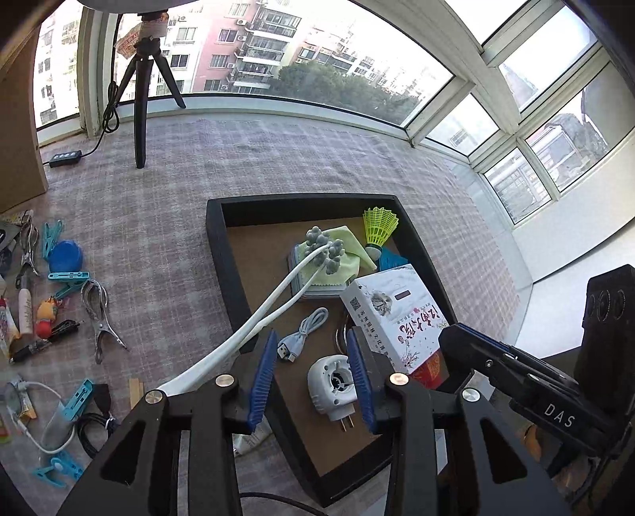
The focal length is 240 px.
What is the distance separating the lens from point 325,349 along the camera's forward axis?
0.907 ft

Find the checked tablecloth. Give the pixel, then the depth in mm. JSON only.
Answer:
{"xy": [167, 191], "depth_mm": 268}

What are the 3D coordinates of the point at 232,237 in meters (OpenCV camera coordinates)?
(-0.098, -0.038, 0.283)

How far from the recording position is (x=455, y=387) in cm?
30.0

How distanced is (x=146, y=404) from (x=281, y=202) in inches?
10.44

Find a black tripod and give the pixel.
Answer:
[140,85]

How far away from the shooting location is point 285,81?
40.1 centimetres

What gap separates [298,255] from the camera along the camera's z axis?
0.932 feet

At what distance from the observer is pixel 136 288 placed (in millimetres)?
209

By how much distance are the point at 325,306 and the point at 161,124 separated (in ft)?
1.335

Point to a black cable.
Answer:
[109, 115]

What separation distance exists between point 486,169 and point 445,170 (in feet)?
1.931

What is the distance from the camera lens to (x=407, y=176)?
0.574m

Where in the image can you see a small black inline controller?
(66, 158)

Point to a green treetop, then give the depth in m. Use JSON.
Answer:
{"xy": [337, 89], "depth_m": 0.467}

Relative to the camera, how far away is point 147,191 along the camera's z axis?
0.254 meters

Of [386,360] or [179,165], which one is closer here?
[386,360]

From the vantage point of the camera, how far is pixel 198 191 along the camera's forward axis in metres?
0.290

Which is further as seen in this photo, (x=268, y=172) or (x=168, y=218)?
(x=268, y=172)

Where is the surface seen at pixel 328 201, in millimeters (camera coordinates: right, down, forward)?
(20, -94, 328)

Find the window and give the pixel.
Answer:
[254, 52]

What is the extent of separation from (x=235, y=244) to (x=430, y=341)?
0.848 ft

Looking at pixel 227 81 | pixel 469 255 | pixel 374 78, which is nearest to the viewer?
pixel 227 81
